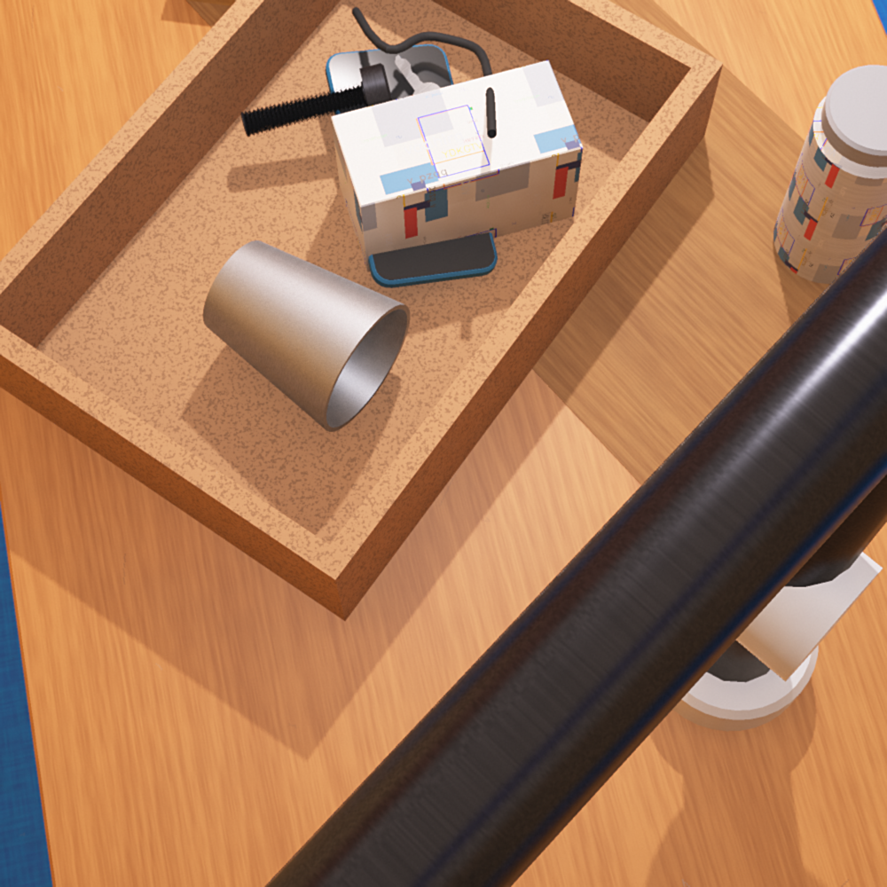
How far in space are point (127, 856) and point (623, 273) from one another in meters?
0.436

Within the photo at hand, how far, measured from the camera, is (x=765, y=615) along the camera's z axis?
0.702 m

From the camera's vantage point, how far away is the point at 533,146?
2.923 ft

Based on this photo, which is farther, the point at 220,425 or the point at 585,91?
the point at 585,91

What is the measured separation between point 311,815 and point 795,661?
0.276 metres

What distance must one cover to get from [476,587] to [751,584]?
1.385 ft

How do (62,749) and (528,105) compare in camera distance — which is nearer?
(62,749)

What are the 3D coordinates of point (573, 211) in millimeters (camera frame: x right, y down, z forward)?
(78, -140, 954)

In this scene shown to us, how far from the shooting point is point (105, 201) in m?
0.906

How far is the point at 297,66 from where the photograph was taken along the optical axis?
1.005 meters

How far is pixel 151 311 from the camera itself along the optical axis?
93.9 centimetres

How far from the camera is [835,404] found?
46.4 cm

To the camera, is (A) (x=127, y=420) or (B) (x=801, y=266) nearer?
(A) (x=127, y=420)

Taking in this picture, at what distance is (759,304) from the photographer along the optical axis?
0.940 metres

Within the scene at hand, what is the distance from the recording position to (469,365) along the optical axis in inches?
33.23

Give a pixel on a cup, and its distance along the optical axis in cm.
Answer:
(307, 330), 84.8 cm

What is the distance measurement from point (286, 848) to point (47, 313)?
33.6 centimetres

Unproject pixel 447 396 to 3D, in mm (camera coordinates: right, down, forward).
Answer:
(2, -25, 837)
